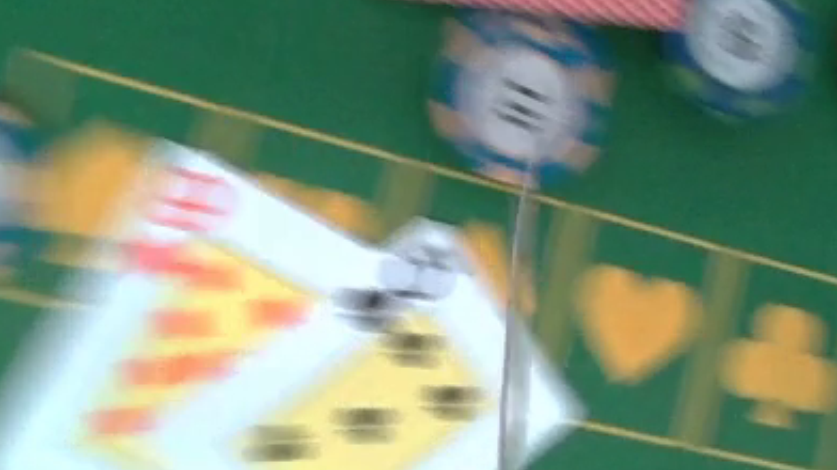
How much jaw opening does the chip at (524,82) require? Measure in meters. 0.046 m.
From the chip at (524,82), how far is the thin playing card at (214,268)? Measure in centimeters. 9.0 cm.
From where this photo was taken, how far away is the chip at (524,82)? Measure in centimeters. 21.4 cm.
